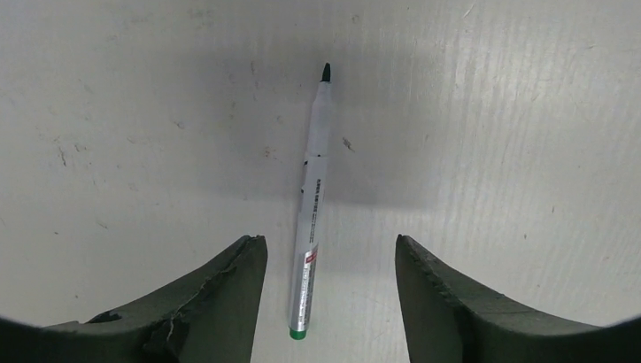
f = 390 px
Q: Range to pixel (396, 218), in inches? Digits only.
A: 6
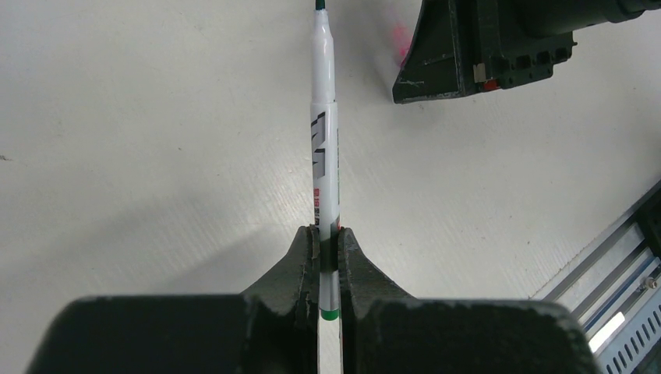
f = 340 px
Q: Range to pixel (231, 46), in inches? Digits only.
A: 9
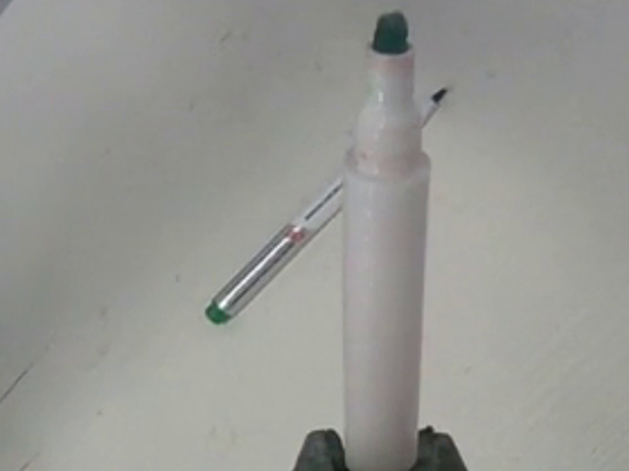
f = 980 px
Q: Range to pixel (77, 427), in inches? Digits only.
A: 18
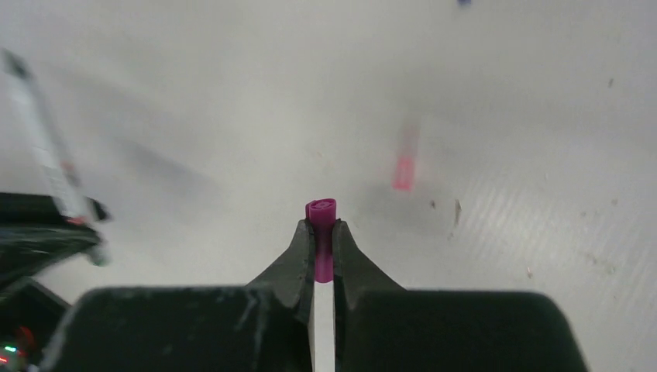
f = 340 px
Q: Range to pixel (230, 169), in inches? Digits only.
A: 11
